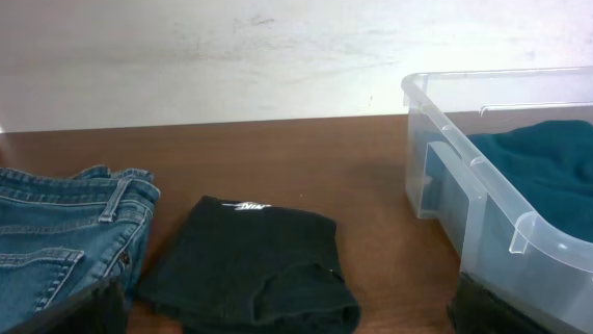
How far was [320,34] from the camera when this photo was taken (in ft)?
1.872

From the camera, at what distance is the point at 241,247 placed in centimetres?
30.2

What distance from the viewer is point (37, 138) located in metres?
0.615

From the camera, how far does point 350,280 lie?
0.309 metres

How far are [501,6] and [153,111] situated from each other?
628mm

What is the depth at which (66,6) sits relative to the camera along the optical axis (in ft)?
1.765

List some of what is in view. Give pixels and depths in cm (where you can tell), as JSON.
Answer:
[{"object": "container wall", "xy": [441, 172]}, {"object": "black garment", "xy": [254, 271], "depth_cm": 27.8}]

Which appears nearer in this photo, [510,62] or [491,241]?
[491,241]

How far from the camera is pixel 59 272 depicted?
273 millimetres

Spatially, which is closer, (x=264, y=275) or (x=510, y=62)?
(x=264, y=275)

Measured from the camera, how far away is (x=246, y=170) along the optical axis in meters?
0.488

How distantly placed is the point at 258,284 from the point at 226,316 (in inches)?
1.38

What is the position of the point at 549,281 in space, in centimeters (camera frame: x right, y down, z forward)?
(13.8, 6.2, 18.2)

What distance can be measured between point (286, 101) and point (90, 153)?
34.5cm

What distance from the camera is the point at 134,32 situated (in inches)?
22.07

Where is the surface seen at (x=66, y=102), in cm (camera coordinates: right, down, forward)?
(-42.7, -12.0, 61.8)

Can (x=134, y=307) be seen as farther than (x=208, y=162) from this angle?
No

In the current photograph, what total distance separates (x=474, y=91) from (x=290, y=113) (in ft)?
1.099
